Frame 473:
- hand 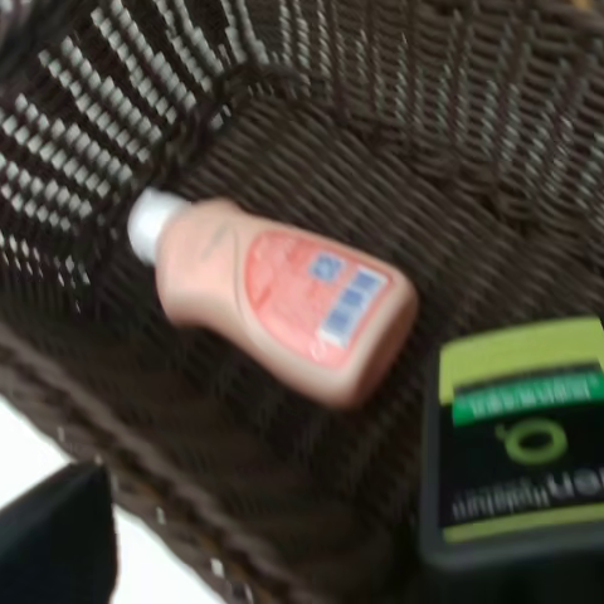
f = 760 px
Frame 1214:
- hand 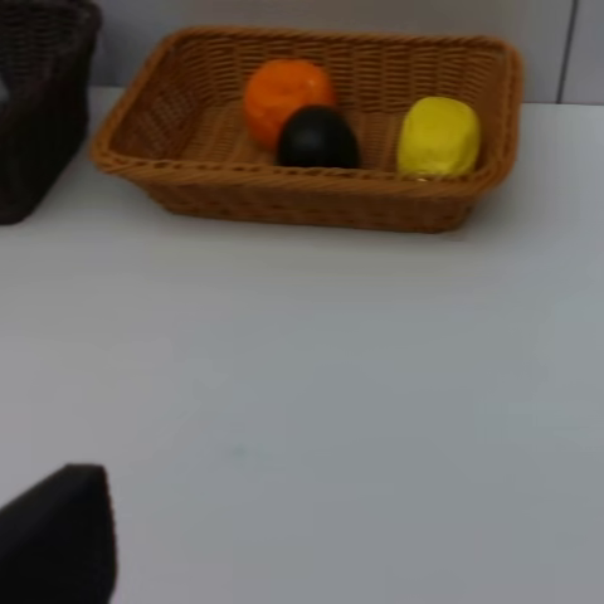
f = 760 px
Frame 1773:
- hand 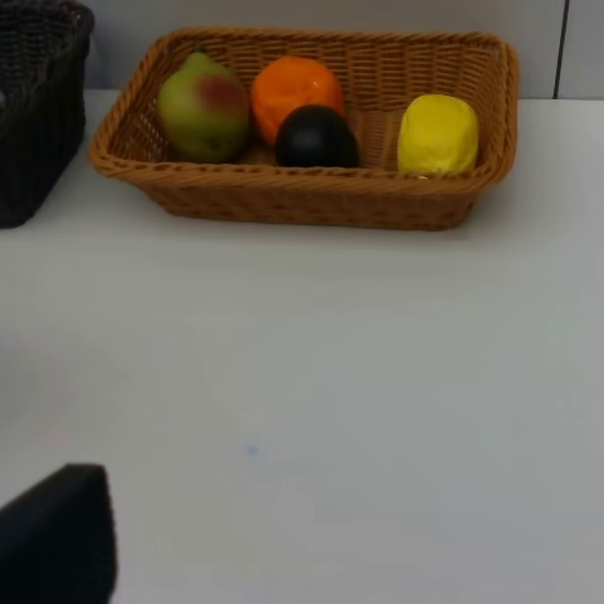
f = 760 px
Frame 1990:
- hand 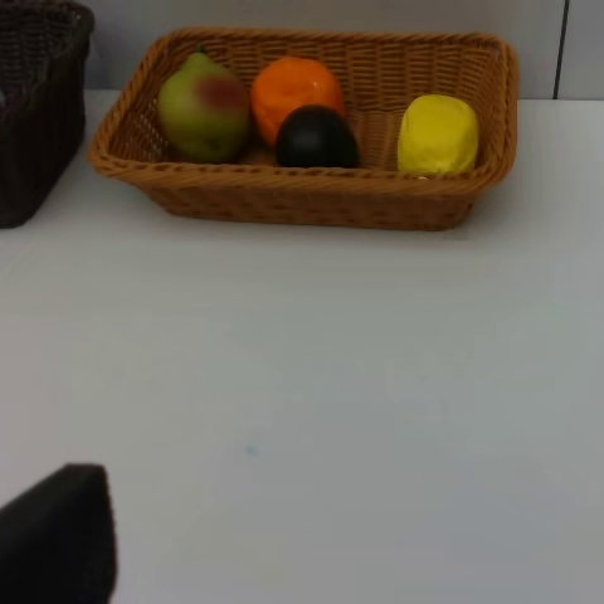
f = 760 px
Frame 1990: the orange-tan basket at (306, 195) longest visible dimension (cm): 29.3
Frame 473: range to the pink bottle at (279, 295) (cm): 25.2
